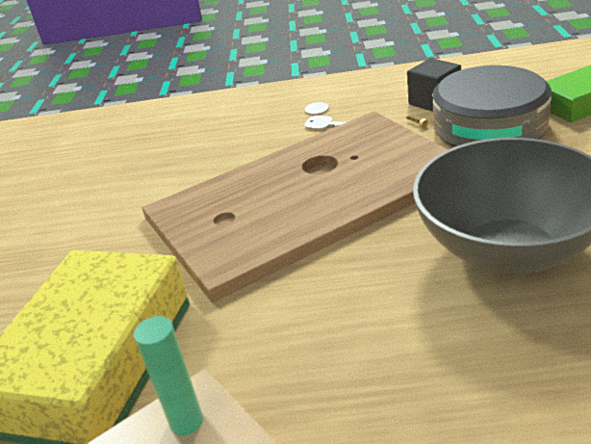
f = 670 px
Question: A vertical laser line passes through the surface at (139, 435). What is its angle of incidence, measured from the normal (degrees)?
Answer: ~0°

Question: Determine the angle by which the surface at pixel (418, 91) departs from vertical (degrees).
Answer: ~0°

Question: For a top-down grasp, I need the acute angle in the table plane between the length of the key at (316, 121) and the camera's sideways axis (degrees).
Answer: ~25°

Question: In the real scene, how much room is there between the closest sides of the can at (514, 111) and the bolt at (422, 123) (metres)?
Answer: ~0.005 m

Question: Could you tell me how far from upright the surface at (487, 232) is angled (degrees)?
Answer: ~90°

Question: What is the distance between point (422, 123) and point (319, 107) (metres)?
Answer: ~0.100 m

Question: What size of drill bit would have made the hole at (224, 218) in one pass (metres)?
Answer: ~0.015 m

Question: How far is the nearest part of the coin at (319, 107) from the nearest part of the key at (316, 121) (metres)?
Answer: ~0.007 m

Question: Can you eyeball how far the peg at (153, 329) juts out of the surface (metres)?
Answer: ~0.054 m

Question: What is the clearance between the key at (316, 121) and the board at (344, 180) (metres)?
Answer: ~0.005 m

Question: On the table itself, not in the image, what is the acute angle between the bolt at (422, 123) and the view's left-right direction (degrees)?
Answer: ~52°

